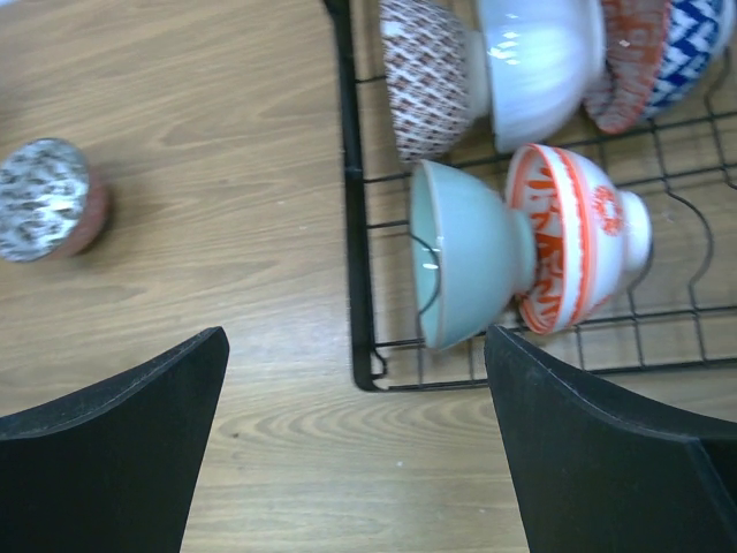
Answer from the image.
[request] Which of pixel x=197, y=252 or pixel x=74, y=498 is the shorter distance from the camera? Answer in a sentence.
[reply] Pixel x=74, y=498 is the nearer one.
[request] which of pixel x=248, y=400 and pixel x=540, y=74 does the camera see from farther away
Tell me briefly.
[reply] Looks like pixel x=248, y=400.
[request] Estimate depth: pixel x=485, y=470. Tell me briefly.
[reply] Close to 31.7 centimetres.
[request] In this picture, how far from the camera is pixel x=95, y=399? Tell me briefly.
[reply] Estimated at 8.9 centimetres.
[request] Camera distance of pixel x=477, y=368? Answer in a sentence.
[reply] The depth is 33.0 centimetres.
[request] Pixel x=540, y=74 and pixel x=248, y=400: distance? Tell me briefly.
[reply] Straight line: 31.6 centimetres.
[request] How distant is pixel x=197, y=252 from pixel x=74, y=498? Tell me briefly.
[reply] Just about 36.2 centimetres.
